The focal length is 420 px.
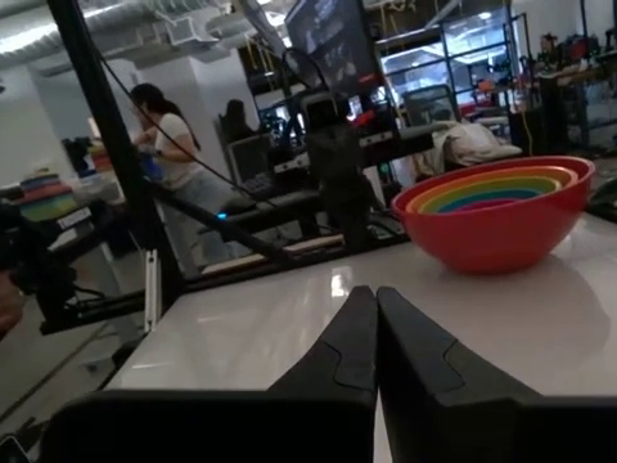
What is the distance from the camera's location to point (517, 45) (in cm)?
460.3

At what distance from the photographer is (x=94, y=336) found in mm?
2925

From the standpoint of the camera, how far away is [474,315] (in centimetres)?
45.5

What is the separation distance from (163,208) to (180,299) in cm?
17.1

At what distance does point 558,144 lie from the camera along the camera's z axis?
345.0 cm

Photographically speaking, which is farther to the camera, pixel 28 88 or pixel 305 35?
pixel 28 88

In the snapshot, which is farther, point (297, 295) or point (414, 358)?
point (297, 295)

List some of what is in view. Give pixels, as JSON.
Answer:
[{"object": "person", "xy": [174, 142]}]

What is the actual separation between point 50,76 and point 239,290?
452.4cm

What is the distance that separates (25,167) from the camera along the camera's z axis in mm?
4141

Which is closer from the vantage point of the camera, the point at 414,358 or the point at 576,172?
the point at 414,358

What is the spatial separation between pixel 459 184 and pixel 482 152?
2201 millimetres

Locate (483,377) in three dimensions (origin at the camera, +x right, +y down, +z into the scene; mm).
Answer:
(26, 22, 61)

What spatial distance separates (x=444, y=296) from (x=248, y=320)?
0.913 ft

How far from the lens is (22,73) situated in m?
4.122

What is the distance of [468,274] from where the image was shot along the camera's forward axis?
55.2 cm

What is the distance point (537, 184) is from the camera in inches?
22.50

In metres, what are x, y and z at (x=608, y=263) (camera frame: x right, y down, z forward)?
(0.355, 0.037, 0.472)
